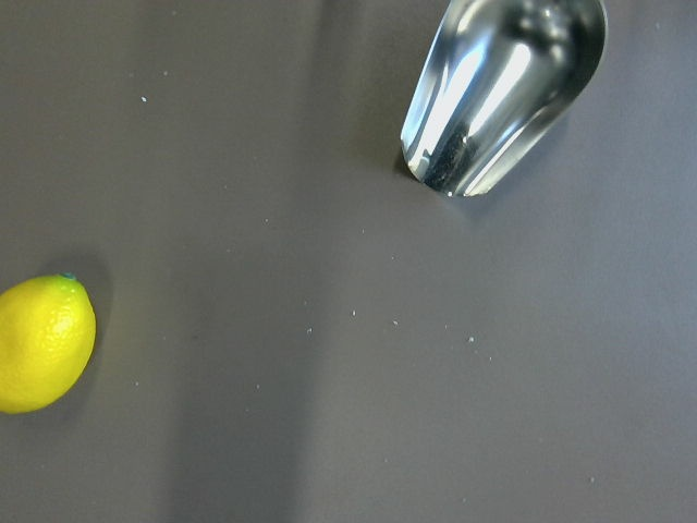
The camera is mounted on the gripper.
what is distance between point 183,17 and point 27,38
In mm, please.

113

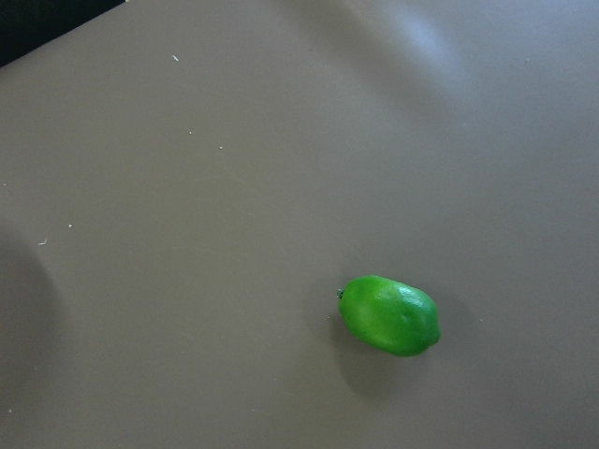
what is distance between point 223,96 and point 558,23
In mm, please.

312

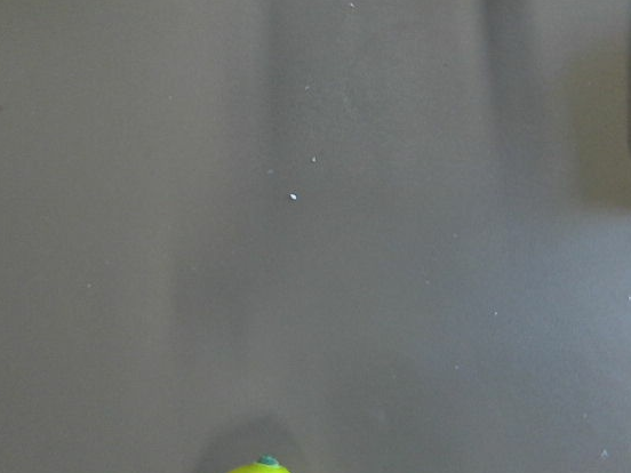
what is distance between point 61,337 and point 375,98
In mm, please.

209

